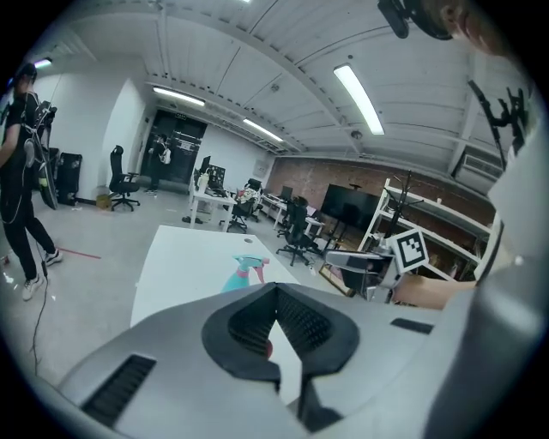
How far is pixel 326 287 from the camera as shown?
2.043 metres

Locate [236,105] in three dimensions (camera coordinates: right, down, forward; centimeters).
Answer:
(-99.8, -307.6, 274.9)

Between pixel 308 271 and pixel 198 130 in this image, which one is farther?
pixel 198 130

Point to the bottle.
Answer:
(244,272)

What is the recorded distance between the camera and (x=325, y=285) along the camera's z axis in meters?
2.080

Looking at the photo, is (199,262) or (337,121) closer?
(199,262)

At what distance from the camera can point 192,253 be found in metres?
0.533

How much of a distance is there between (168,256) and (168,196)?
13.886ft

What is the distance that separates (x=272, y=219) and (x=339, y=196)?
2776mm

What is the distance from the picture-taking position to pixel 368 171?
2756 millimetres

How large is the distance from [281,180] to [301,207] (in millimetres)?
3255

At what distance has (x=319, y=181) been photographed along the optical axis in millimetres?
3887

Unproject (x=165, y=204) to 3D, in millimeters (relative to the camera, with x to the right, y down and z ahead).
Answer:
(-2878, -392, 2853)

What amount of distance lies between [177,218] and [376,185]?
183.15 inches

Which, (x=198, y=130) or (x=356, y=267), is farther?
(x=198, y=130)

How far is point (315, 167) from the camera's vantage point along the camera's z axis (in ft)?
13.359

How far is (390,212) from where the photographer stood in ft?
6.238

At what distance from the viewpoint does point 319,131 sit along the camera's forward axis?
2.995m
